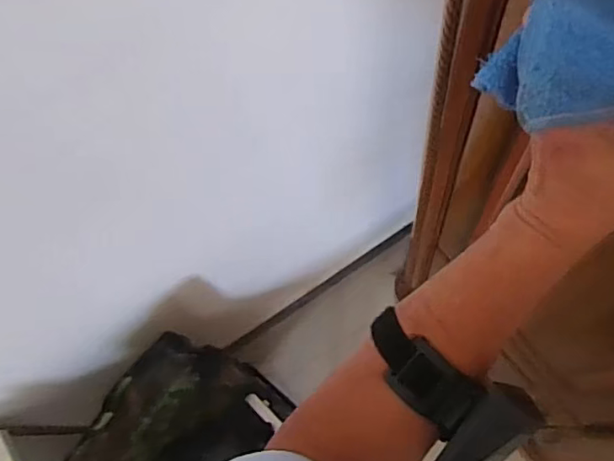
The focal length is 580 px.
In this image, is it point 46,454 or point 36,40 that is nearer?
point 36,40

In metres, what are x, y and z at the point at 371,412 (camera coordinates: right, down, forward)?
(0.042, 0.119, 0.373)

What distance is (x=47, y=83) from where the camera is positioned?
86.3 cm

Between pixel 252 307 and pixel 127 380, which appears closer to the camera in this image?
pixel 127 380

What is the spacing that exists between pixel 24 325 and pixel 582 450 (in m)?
0.960

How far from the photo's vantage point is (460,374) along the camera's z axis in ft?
1.110

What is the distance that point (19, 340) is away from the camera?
3.286 ft

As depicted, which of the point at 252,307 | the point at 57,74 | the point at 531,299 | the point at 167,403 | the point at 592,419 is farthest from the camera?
the point at 252,307

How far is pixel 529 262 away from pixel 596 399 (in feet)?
1.819

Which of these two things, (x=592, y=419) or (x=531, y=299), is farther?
(x=592, y=419)

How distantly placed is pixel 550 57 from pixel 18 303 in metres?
0.919

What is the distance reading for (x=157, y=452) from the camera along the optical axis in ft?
3.626

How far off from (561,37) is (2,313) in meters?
0.916

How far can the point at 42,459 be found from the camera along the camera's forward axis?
3.392 feet

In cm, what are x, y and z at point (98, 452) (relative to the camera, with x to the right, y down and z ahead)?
(-33.2, 35.6, 95.2)

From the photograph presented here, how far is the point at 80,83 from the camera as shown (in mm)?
912

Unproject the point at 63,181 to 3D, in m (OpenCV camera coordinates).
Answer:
(-0.377, -0.075, 0.955)

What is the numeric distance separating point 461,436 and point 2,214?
76.2 cm

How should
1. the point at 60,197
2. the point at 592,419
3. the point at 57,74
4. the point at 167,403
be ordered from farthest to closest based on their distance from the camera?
the point at 167,403
the point at 60,197
the point at 57,74
the point at 592,419

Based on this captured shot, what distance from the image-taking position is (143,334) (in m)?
1.102

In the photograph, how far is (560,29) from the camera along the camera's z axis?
278 mm

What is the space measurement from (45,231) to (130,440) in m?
0.378

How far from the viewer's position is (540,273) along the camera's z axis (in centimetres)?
33.0
